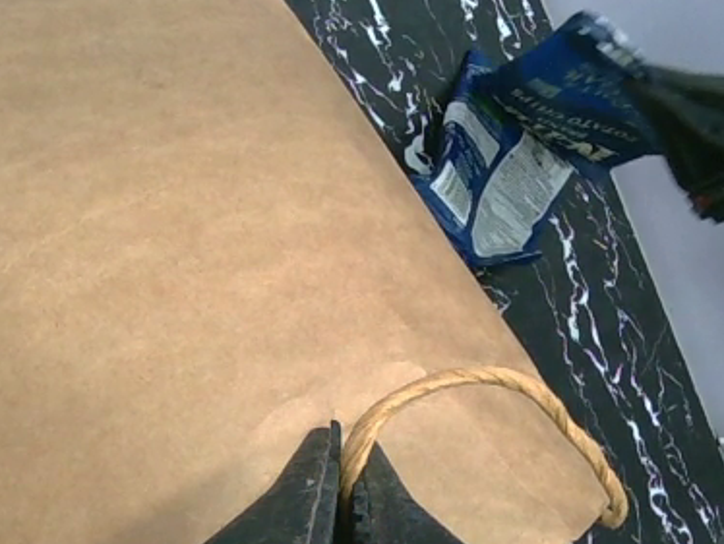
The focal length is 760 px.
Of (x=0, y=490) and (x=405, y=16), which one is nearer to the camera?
(x=0, y=490)

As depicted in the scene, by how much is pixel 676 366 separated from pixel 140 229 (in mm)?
595

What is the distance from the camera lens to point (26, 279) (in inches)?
9.38

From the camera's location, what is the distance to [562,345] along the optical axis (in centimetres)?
62.0

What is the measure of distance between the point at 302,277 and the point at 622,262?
49.7cm

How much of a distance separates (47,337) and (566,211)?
0.522 m

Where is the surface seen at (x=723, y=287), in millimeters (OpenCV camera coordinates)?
(344, 15, 725)

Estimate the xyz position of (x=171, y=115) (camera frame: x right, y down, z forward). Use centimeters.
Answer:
(-7.4, -6.0, 29.9)

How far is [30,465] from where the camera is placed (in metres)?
0.215

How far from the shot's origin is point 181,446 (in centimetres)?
22.8

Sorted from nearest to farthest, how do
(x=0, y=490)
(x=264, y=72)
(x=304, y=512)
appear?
(x=304, y=512) → (x=0, y=490) → (x=264, y=72)

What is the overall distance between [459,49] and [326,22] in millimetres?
133

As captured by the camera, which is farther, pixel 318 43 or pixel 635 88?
pixel 318 43

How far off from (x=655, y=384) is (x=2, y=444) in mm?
600

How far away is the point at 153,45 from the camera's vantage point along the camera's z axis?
0.319 metres

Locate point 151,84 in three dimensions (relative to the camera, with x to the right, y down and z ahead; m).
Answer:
(-0.082, -0.073, 0.305)

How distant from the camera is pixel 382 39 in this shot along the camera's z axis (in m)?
0.591

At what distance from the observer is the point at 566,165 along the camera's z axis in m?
0.647

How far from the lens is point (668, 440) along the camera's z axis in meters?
0.675

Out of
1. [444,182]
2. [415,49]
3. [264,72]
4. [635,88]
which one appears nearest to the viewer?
[264,72]

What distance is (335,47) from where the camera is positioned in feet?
1.839

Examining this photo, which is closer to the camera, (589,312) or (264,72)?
(264,72)

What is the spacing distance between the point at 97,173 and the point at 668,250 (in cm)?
62.0
